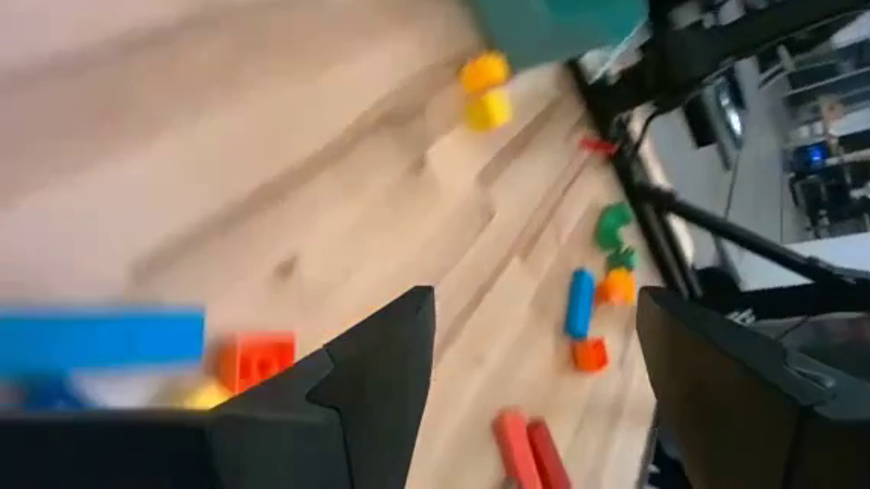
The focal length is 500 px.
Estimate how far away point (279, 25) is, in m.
0.326
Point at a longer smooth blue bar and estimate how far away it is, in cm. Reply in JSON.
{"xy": [58, 341], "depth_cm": 19.7}
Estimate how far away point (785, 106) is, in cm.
487.0
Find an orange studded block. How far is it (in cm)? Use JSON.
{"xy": [256, 353], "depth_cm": 25.0}
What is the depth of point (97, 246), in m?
0.226
